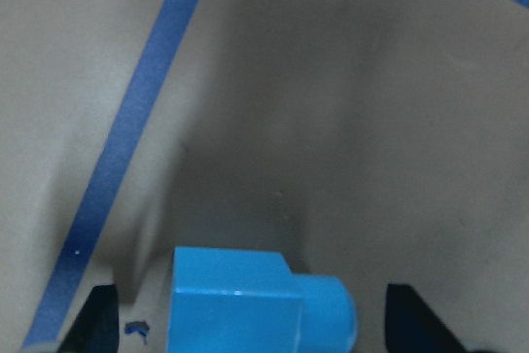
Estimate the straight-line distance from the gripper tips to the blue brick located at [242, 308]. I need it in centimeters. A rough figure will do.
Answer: 3
